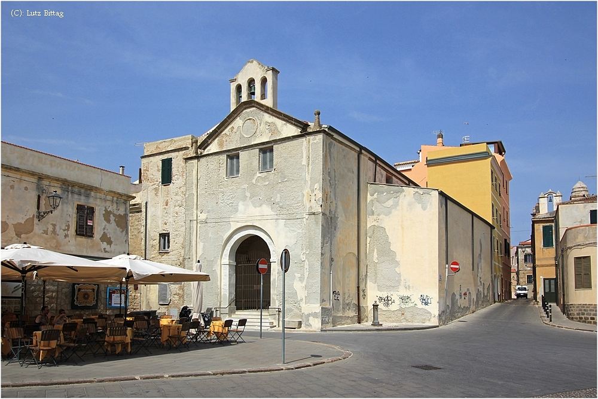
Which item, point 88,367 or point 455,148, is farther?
point 455,148

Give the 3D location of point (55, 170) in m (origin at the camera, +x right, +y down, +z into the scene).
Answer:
(-9.28, -1.12, 20.42)

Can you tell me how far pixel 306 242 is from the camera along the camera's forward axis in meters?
22.2

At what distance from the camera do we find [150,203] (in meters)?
28.6

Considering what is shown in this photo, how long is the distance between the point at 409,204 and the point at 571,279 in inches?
340

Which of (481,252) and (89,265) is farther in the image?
(481,252)

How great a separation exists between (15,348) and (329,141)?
1444cm

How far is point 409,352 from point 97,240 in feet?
45.7

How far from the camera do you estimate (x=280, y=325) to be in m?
21.9

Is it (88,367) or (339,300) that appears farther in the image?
(339,300)

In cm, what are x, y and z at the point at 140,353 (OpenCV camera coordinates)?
(-391, 380, 1318)

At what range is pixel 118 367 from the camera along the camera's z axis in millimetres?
10797

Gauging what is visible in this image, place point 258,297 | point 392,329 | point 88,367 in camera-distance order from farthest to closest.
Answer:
point 258,297, point 392,329, point 88,367

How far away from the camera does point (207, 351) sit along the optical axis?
13.7 metres

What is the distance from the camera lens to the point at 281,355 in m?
12.5

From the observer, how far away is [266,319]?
22.7 m

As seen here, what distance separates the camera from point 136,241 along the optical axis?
28703 millimetres

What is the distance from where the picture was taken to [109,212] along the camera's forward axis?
2262 cm

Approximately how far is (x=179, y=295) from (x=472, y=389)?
1986 cm

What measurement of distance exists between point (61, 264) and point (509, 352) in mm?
11359

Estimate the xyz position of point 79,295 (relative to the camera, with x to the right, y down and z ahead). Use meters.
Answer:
(-8.64, 3.78, 21.02)

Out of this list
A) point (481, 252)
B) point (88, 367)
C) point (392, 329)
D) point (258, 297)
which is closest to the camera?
point (88, 367)

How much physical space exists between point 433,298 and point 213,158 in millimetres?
12112
